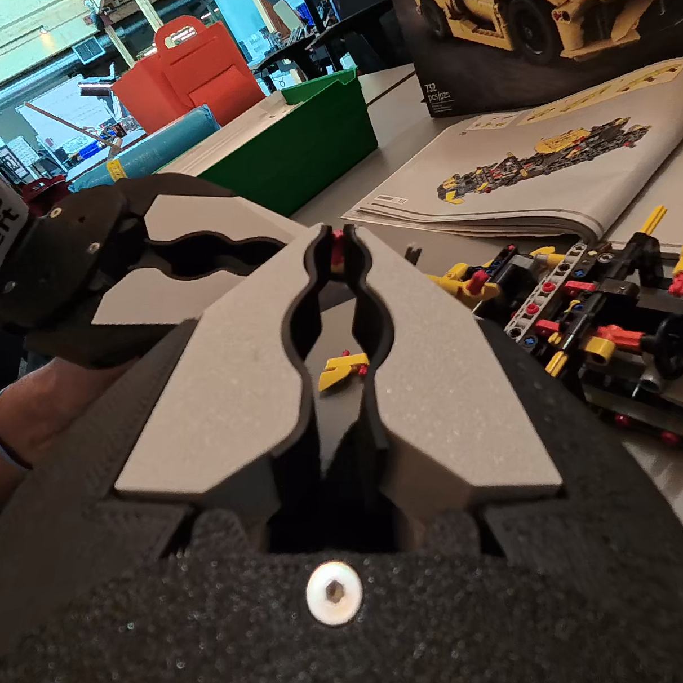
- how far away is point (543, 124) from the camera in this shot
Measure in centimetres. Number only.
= 38.9
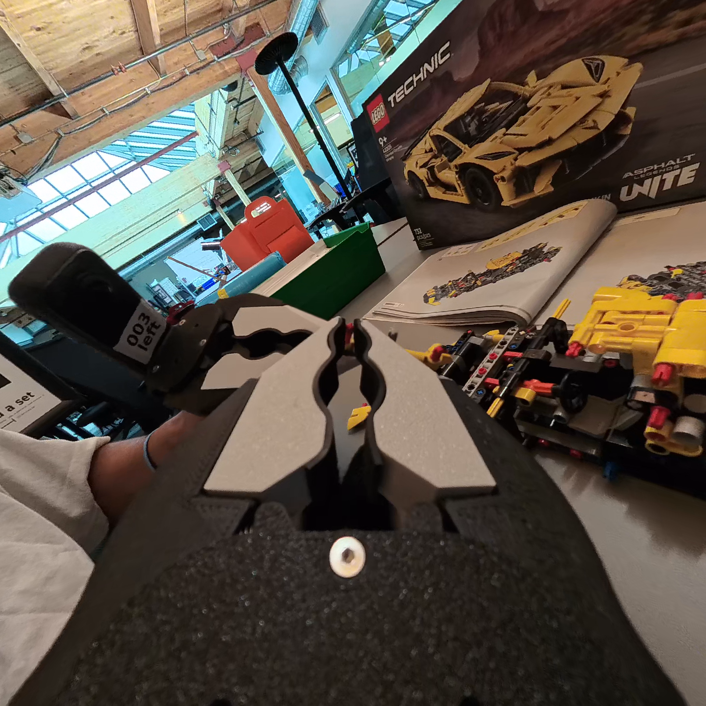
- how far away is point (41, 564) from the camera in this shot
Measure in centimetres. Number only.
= 22.6
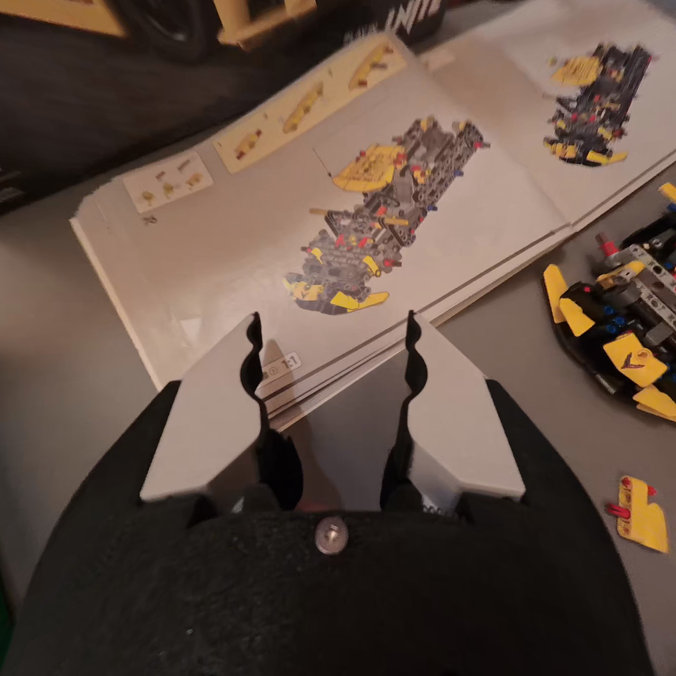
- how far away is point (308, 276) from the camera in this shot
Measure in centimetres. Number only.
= 18.1
